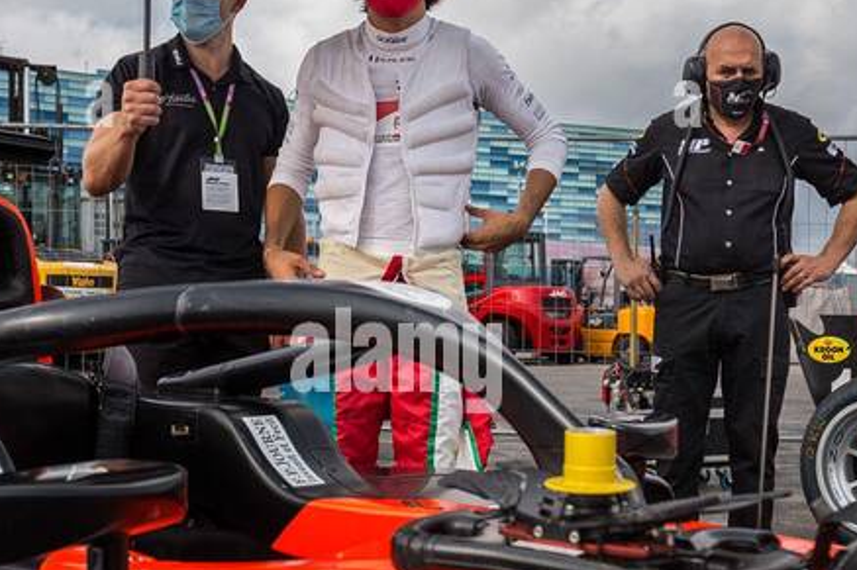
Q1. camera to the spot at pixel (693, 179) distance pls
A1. Roughly 181.8 in from the viewpoint.

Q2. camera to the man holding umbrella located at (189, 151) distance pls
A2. Roughly 145.0 in from the viewpoint.

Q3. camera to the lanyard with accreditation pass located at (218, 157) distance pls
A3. Roughly 146.3 in from the viewpoint.

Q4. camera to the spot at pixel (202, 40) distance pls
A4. Roughly 144.9 in from the viewpoint.

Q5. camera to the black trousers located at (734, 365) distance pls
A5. Roughly 181.3 in from the viewpoint.

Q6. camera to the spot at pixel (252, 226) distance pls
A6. Roughly 148.2 in from the viewpoint.

